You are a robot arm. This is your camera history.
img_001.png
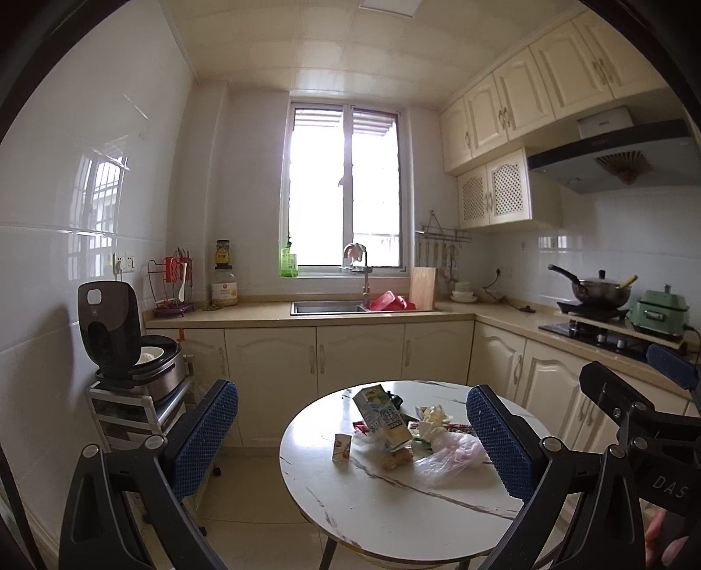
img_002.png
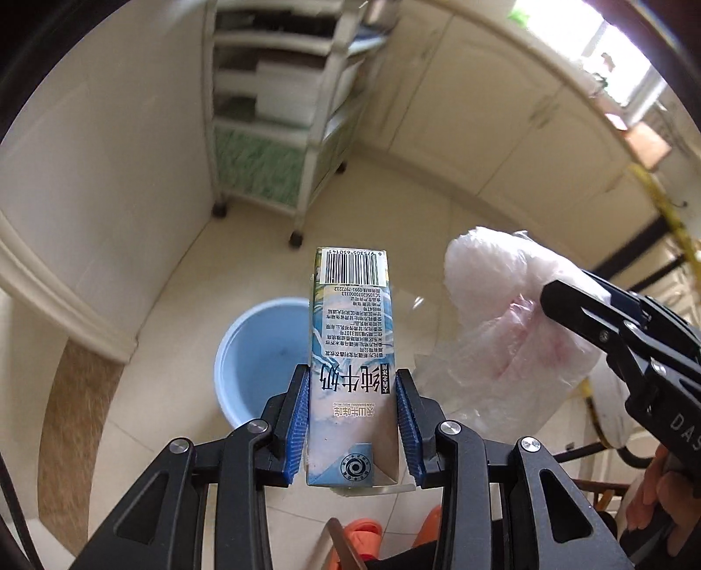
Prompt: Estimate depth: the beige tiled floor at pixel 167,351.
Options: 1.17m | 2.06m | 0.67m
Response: 0.67m

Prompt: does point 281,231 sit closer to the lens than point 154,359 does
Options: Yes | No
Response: No

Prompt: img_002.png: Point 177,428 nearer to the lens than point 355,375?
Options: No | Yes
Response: No

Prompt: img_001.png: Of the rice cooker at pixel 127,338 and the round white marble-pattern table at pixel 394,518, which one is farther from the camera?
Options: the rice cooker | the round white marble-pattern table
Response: the rice cooker

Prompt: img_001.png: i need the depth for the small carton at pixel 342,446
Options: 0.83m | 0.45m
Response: 0.45m

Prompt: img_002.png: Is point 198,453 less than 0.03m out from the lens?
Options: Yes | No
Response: No

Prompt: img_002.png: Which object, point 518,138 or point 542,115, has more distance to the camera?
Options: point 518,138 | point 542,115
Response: point 518,138

